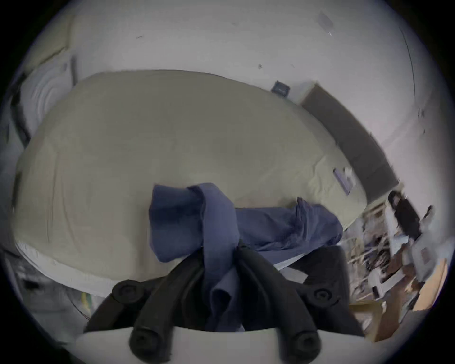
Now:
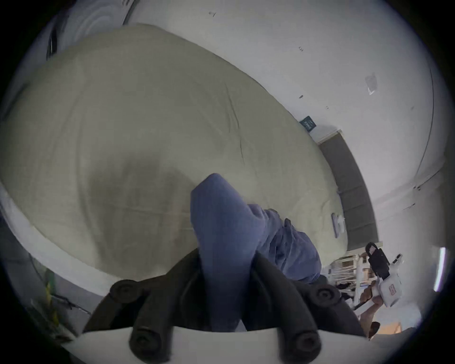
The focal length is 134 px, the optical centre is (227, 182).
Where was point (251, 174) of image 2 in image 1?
[190, 167]
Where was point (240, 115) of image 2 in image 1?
[177, 117]
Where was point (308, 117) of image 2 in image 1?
[277, 82]
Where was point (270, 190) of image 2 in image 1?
[219, 175]
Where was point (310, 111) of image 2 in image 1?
[277, 76]
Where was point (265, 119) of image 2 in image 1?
[212, 106]
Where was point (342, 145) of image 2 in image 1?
[324, 95]
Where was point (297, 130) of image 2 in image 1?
[265, 99]
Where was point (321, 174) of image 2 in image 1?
[309, 133]
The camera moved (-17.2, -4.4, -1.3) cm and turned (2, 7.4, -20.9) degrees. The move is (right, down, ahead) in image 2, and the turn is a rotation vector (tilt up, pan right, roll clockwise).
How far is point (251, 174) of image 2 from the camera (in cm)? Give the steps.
Same point in image 1: (190, 167)
Lens distortion: small
With the camera's turn undone = (190, 167) rotated by (-2, -7.4, 20.9) degrees = (179, 155)
Parallax in x = 179 - 251 = -72 px
Pixels from centre = 179 - 227 = -48 px
Depth = (focal length * move right - pixels from centre * move ahead) / parallax = (134 * (-17.2) - (-48) * (-1.3)) / (-72) = (-2304.8 - 62.4) / (-72) = -2367.2 / (-72) = 32.9 cm
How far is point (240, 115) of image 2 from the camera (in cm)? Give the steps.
Same point in image 1: (177, 117)
Lens distortion: too large to triangulate
Depth by eye ≈ 40.0 cm
